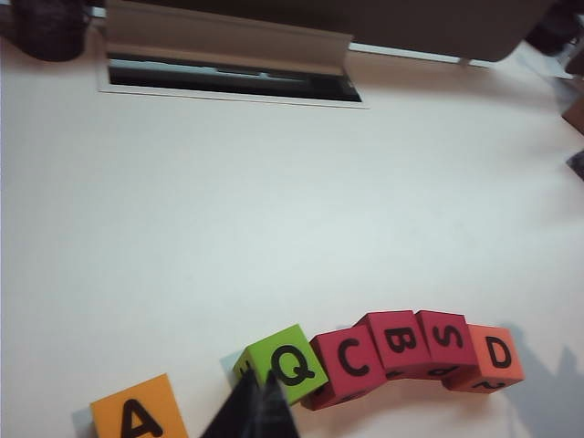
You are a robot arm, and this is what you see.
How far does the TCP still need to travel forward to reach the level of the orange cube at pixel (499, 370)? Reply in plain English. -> Looking down the gripper's axis, the fingertips are behind the orange cube at pixel (499, 370) by 211 millimetres.
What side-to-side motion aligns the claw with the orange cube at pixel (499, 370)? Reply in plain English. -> With respect to the gripper tips, the lateral displacement of the orange cube at pixel (499, 370) is 194 millimetres to the right.
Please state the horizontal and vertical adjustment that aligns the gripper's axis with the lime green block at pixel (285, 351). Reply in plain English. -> In the gripper's frame, pointing the fingers straight at the lime green block at pixel (285, 351) calls for a shift of 4 millimetres to the left and 173 millimetres down.
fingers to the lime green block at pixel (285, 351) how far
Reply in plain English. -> From the end effector fingertips to the lime green block at pixel (285, 351) it is 245 millimetres.
